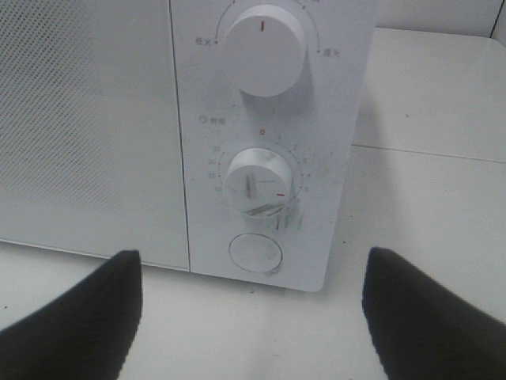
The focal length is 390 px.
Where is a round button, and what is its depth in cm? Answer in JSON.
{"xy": [255, 254], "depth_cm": 26.0}
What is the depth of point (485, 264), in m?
0.334
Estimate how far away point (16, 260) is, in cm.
30.4
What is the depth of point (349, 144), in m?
0.206
